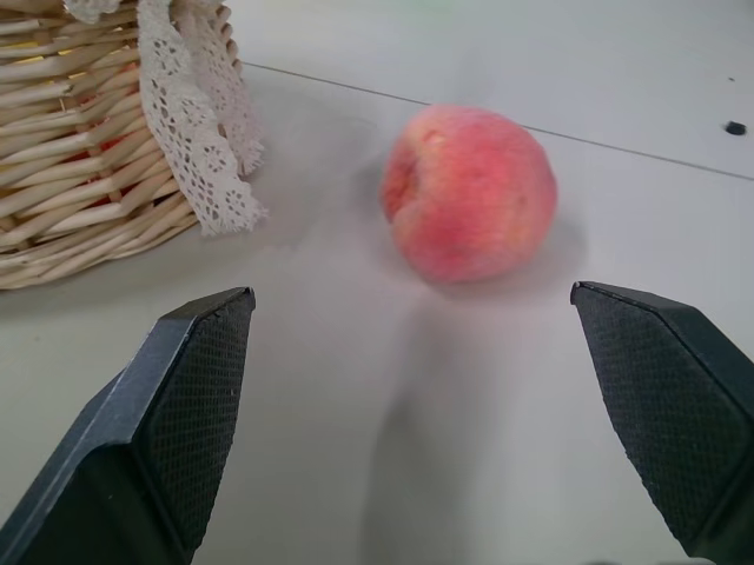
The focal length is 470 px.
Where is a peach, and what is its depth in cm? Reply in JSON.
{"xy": [469, 188], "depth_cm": 15.2}
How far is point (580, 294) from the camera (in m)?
0.103
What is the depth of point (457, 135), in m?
0.157
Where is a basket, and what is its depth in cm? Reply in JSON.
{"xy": [90, 194], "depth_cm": 16.2}
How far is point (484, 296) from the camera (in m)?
0.181
